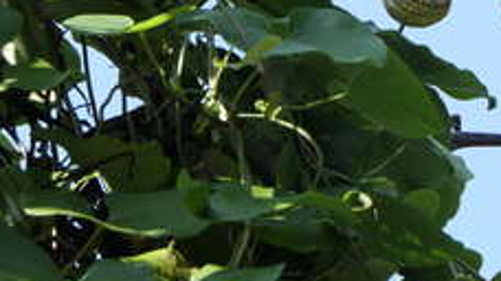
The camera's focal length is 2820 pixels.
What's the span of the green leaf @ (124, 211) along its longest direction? 0.3 ft.
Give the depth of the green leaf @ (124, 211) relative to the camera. 4.6 ft.
